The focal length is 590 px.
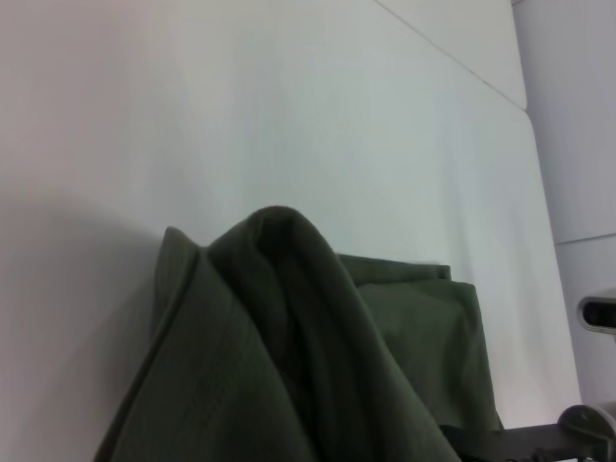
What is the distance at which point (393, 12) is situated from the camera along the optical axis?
567 mm

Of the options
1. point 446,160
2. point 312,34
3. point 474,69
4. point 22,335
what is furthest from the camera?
point 474,69

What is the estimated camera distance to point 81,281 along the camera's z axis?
0.252m

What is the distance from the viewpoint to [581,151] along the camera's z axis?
87.5 cm

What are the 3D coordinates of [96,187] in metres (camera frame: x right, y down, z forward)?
(-0.095, -0.019, 0.267)

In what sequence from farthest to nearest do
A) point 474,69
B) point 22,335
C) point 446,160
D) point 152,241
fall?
point 474,69
point 446,160
point 152,241
point 22,335

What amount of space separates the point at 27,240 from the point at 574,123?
2.727 feet

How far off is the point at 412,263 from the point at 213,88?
230 millimetres

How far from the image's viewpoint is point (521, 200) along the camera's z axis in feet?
2.573

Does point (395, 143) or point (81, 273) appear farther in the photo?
point (395, 143)

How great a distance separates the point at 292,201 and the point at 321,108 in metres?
0.087

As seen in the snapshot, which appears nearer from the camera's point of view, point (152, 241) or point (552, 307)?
point (152, 241)

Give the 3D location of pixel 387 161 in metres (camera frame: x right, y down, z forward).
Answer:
(0.067, -0.059, 0.499)

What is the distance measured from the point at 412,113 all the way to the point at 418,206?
0.092m

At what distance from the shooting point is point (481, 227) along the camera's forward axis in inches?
25.51

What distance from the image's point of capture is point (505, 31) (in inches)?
34.44

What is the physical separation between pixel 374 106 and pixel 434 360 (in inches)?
8.39

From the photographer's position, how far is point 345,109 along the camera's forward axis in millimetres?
460

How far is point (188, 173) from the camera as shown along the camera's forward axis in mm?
313

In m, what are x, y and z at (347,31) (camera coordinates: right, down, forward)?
(0.032, -0.161, 0.486)

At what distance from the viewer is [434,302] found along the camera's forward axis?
1.606ft

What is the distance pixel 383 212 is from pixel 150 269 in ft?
0.789
